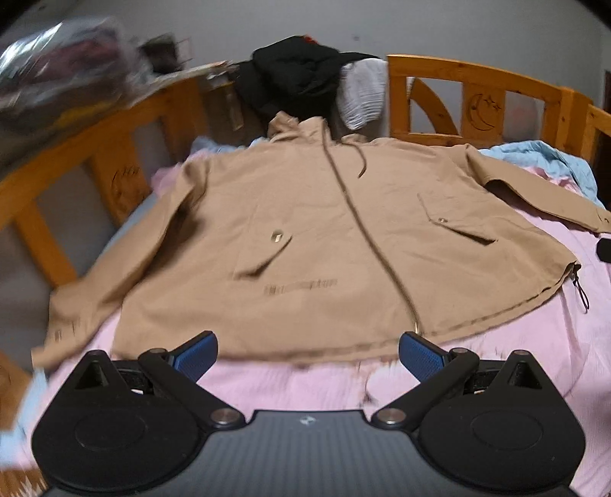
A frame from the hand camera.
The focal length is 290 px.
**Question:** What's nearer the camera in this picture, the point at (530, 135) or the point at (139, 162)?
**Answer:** point at (139, 162)

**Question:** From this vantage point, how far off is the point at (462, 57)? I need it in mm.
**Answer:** 1510

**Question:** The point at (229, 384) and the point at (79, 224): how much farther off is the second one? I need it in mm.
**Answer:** 201

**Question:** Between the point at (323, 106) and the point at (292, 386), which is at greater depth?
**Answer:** point at (323, 106)

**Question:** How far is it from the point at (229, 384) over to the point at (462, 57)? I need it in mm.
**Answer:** 2432

